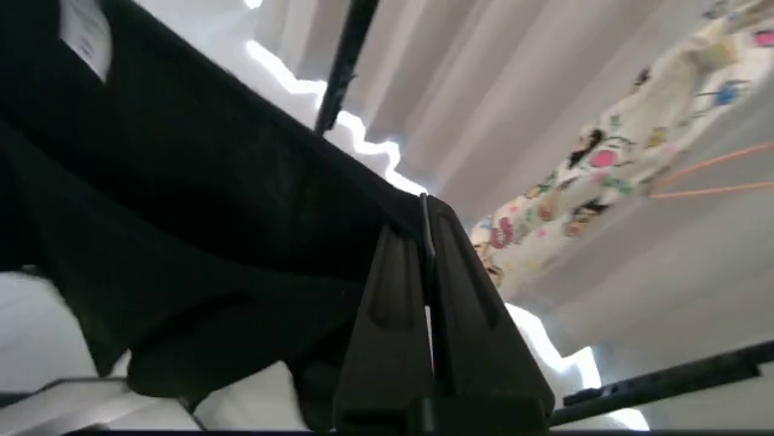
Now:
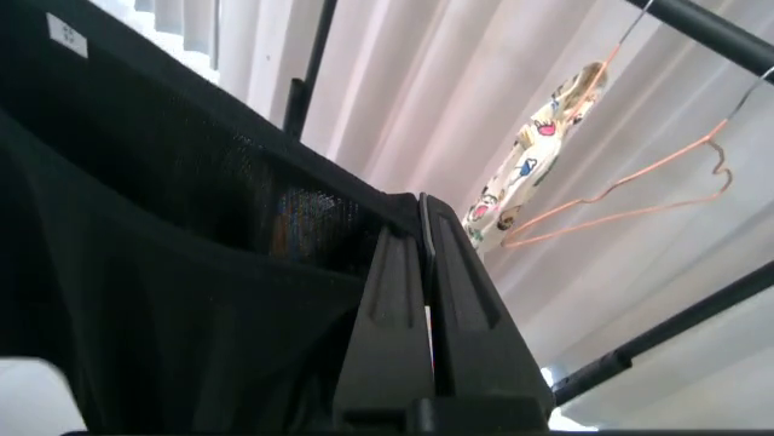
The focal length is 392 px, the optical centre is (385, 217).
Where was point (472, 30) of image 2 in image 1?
out of view
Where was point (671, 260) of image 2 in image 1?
out of view
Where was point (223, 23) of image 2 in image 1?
out of view
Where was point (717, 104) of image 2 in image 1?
out of view
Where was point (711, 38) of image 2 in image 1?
out of view
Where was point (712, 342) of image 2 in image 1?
out of view
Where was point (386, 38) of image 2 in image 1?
out of view
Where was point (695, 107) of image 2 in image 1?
out of view
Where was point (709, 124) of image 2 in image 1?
out of view
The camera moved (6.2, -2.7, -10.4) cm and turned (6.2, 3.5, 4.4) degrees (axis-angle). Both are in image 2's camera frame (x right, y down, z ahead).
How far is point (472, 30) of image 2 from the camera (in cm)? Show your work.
Same point in image 1: out of view, so can't triangulate
Estimated depth ≈ 98.1 cm
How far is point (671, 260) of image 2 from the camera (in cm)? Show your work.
Same point in image 1: out of view, so can't triangulate
Estimated depth ≈ 87.4 cm
